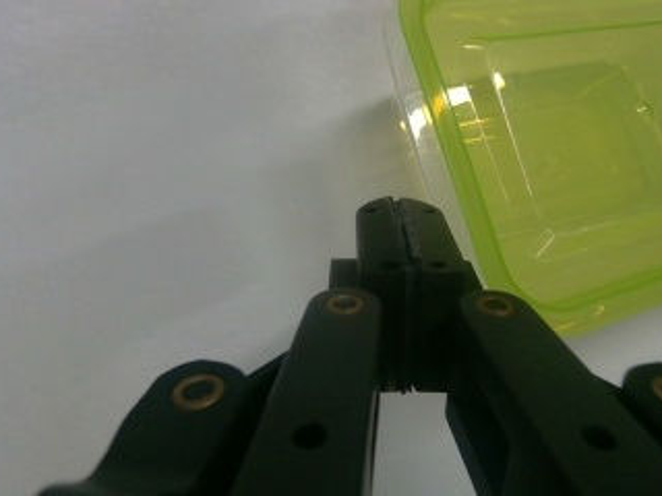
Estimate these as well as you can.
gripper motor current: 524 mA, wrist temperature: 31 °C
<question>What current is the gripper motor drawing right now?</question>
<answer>The gripper motor is drawing 524 mA.</answer>
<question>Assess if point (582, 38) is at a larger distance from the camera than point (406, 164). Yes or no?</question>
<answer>Yes</answer>
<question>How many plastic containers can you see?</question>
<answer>Just one.</answer>
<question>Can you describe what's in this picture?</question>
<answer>A black robotic gripper with its jaws closed is over a pale surface, next to a see-through green plastic container.</answer>
